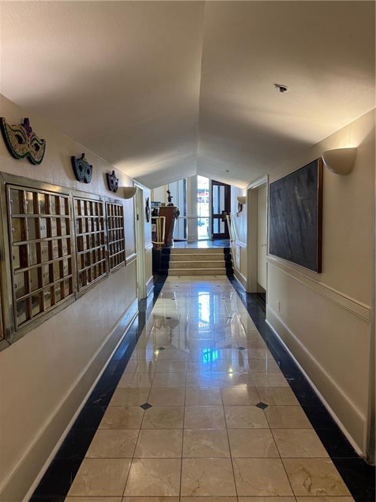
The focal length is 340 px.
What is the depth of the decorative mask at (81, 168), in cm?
282.0
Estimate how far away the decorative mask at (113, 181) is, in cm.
397.1
